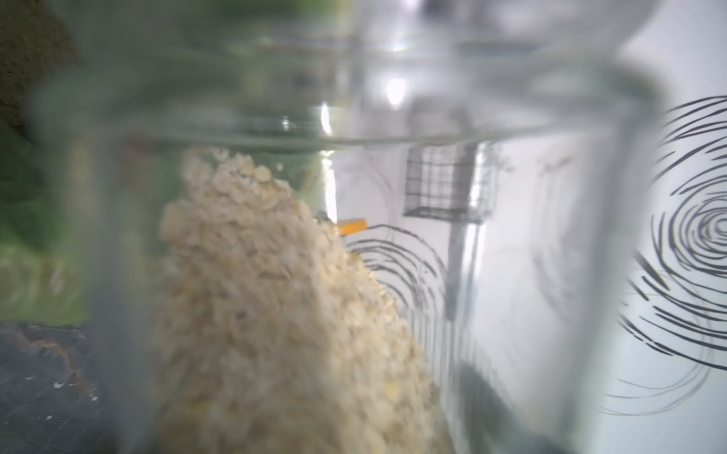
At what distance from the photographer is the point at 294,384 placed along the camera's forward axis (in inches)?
3.17

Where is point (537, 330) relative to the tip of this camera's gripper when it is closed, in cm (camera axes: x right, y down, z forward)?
(26.3, 9.1, 27.3)

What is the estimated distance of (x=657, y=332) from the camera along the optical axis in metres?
0.351

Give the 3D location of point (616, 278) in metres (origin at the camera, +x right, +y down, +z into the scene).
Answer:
(0.368, 0.070, 0.358)

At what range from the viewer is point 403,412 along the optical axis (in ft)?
0.241

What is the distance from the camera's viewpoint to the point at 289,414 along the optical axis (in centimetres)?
7.2

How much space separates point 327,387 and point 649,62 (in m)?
0.506

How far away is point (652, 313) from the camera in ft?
1.149

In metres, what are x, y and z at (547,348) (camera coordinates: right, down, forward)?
(0.282, 0.168, 0.372)

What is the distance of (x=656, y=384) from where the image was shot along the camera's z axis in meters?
0.356

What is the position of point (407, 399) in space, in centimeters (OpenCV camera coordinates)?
(1.5, 4.6, 7.2)

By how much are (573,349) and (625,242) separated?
0.160 metres

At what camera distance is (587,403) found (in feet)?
1.258

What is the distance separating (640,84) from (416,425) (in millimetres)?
486

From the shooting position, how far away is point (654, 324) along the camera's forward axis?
0.351 m

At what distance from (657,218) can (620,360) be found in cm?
19.4

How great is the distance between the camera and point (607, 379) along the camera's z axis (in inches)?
14.72

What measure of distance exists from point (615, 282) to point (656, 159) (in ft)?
0.528

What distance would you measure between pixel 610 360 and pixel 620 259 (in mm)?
140
